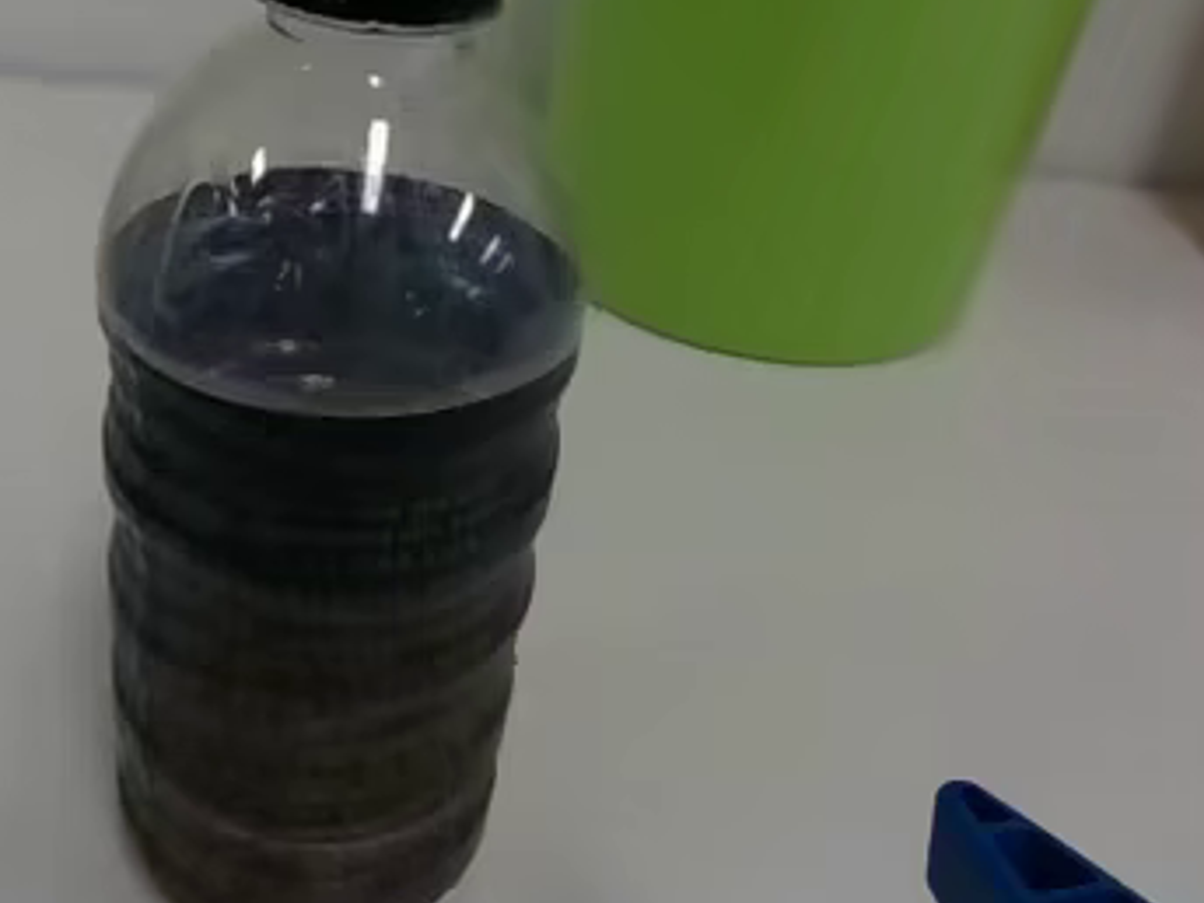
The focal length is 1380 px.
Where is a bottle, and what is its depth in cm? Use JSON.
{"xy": [344, 344], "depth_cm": 16.8}
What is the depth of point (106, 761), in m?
0.258
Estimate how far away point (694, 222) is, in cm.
39.9
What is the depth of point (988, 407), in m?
0.407
